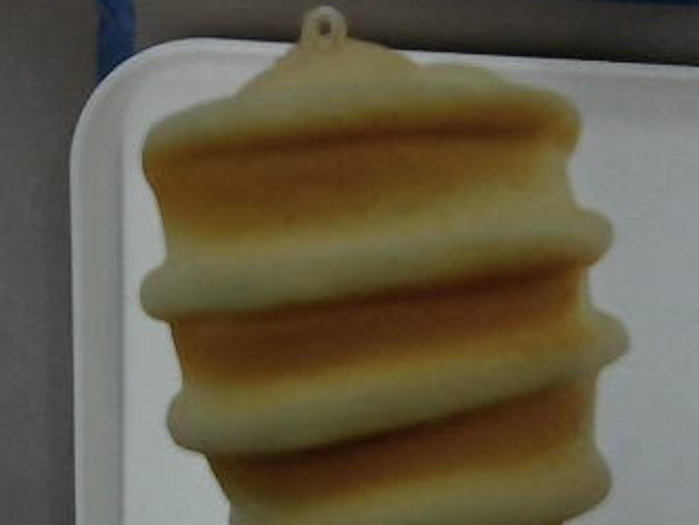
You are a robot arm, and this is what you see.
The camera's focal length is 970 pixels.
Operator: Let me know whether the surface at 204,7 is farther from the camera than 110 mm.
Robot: Yes
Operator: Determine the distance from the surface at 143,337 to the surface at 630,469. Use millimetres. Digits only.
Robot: 145
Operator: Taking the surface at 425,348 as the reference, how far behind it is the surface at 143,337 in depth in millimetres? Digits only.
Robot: 144
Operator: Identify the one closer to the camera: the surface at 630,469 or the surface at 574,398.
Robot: surface at 574,398
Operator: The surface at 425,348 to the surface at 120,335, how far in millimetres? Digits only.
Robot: 161
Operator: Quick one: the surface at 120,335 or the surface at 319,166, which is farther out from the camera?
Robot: surface at 120,335
